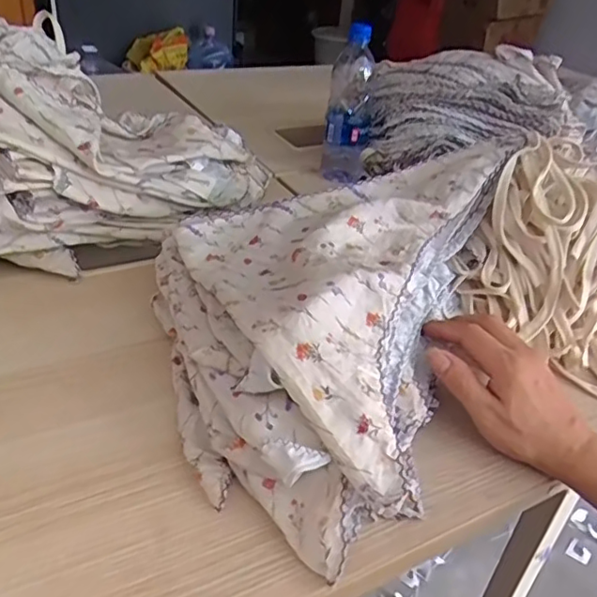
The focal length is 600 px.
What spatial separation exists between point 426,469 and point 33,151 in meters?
0.451

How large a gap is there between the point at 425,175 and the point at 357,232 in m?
0.112

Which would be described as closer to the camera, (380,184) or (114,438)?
(114,438)

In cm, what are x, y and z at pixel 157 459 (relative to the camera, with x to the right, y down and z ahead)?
(-10.4, 11.8, 43.9)

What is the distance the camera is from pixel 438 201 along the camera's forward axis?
0.578m

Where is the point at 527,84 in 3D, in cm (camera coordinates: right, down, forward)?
(30.0, -28.2, 78.5)

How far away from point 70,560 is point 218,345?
0.174 meters

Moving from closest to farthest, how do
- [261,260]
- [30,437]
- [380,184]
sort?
[30,437] → [261,260] → [380,184]

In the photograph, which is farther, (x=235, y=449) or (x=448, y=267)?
(x=448, y=267)

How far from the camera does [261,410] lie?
1.351 ft

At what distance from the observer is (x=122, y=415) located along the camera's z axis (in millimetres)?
475

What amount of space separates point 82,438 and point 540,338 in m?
0.424

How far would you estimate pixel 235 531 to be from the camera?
398 millimetres

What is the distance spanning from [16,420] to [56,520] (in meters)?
0.105

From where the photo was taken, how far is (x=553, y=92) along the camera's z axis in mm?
756

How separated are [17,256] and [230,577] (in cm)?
39.6

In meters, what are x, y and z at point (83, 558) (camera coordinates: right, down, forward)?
(-0.134, 0.162, 0.371)

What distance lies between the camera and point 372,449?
1.275 feet

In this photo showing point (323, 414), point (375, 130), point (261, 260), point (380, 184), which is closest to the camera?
point (323, 414)

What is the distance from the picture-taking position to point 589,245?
0.589 meters

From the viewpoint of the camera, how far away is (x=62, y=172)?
22.58 inches

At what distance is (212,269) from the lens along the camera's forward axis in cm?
52.1

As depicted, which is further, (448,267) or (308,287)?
(448,267)
